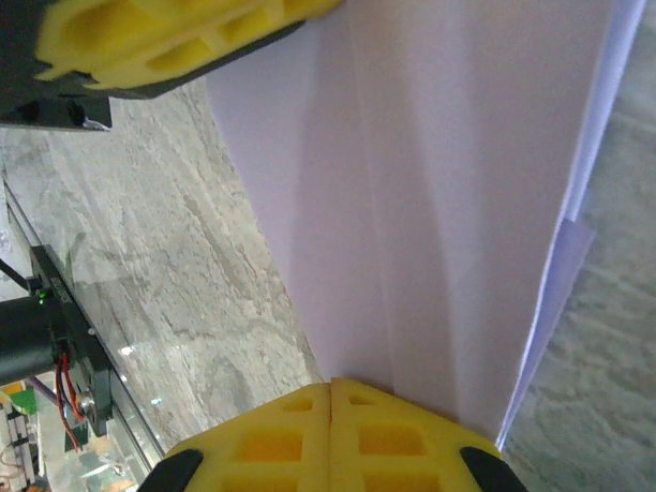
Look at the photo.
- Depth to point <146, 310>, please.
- 19 centimeters
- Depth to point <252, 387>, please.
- 13 centimeters
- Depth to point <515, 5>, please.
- 5 centimeters
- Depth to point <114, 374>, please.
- 27 centimeters
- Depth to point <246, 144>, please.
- 10 centimeters
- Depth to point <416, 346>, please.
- 8 centimeters
